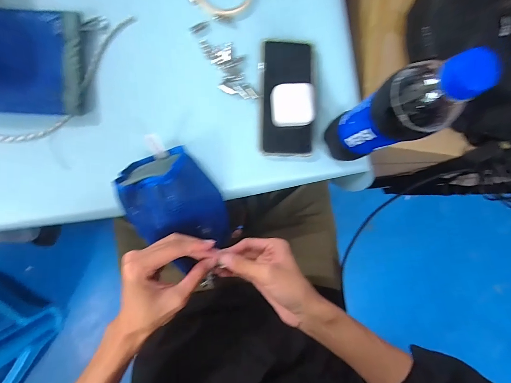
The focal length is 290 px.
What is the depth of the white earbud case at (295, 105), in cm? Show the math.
Edges: (270, 105), (314, 105)
True span parallel to the image plane: about 6.1 cm
Apparent span = 314 - 270 = 44 px
Depth = focal length * true span / apparent span = 290 * 6.1 / 44 = 40.2 cm
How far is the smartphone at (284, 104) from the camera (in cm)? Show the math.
Edges: (288, 41), (288, 154)
True span parallel to the image plane: about 16.0 cm
Apparent span = 154 - 41 = 113 px
Depth = focal length * true span / apparent span = 290 * 16.0 / 113 = 41.1 cm
